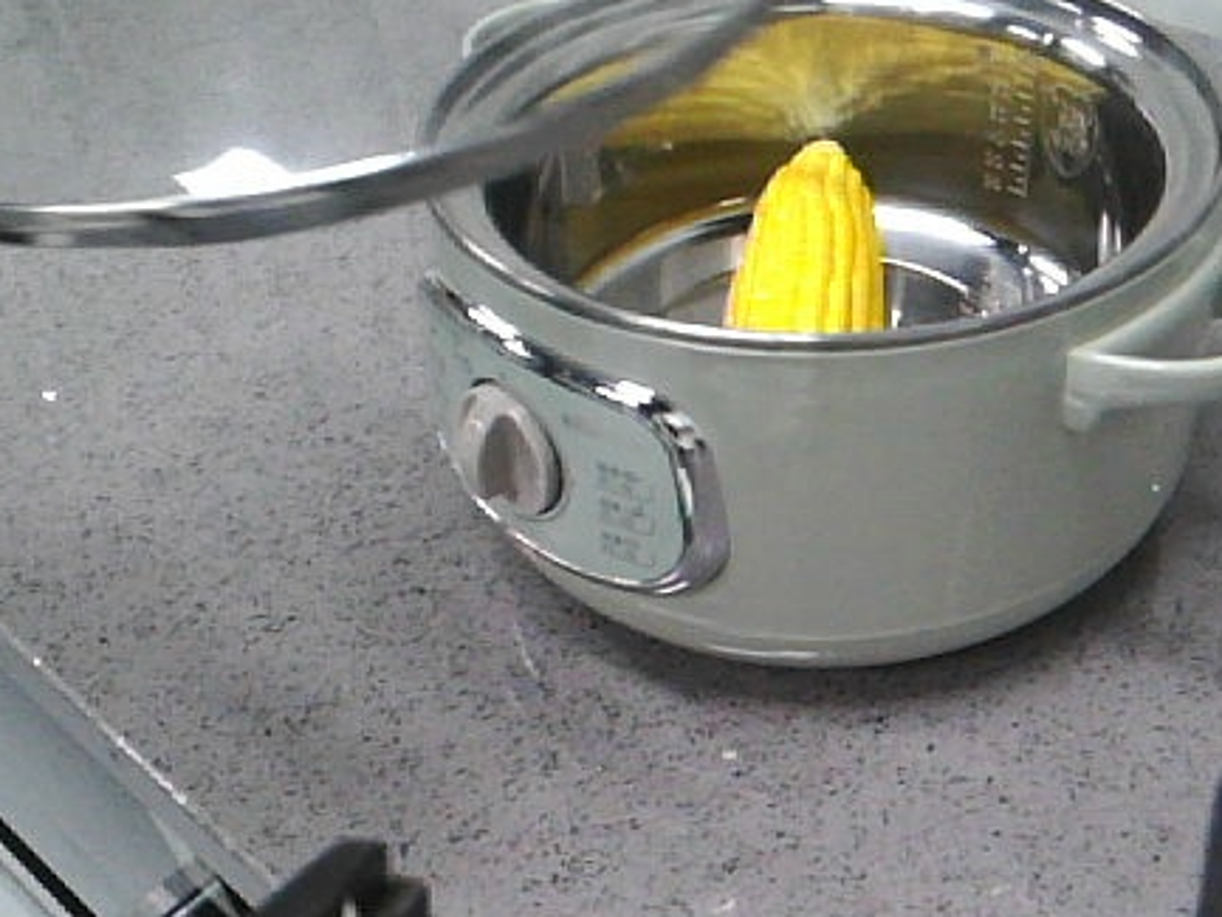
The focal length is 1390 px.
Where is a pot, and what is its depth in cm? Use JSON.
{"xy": [856, 498], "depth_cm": 35.8}
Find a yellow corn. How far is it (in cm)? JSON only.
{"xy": [814, 269], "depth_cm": 42.4}
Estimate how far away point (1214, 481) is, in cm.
49.2
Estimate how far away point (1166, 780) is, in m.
0.40
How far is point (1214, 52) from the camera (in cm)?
73.3
